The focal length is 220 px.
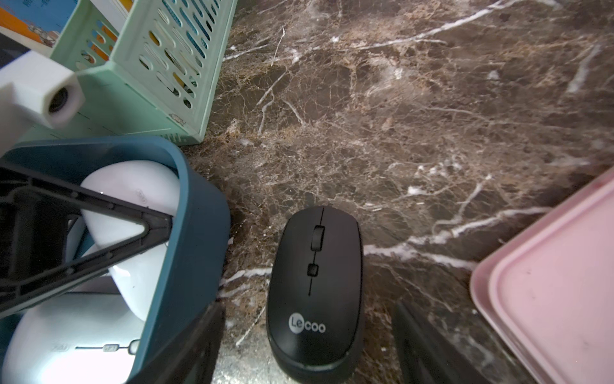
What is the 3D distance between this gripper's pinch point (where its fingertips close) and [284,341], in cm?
3.6

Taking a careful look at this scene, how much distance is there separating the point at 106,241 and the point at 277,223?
10.8cm

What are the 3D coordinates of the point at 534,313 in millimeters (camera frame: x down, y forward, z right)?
(50, 96, 103)

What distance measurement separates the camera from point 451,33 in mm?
185

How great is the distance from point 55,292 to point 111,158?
0.098 meters

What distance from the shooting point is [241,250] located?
0.174 m

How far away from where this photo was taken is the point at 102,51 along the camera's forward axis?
21.0cm

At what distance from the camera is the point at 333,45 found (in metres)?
0.216

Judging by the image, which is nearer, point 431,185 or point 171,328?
point 171,328

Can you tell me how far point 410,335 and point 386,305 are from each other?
6.1 cm

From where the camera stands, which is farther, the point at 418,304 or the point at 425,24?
the point at 425,24

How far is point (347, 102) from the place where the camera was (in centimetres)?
19.1

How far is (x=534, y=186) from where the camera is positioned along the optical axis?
5.31 inches

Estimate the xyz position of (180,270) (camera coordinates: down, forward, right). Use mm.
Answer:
(39, 117, -68)

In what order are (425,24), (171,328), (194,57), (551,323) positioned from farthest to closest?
(194,57) → (425,24) → (171,328) → (551,323)

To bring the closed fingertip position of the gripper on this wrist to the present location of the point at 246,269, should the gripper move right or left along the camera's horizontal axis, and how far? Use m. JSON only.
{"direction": "left", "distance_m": 0.046}

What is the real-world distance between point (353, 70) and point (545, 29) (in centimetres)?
14.4

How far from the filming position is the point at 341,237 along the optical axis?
135 mm

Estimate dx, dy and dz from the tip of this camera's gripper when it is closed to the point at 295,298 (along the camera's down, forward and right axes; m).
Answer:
(0.006, 0.028, -0.006)

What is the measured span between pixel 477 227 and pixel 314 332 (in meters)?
0.117

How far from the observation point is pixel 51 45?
0.190 m

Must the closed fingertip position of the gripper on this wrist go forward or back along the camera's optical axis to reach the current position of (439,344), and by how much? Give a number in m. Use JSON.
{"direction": "back", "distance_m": 0.027}

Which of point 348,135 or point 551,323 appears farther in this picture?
point 348,135

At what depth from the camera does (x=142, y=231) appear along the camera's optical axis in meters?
0.128

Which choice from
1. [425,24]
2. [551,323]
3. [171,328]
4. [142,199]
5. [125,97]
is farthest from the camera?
[425,24]

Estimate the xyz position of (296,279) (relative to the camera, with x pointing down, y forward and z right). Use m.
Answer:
(0.048, 0.127, -0.005)

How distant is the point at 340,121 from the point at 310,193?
6.5 cm
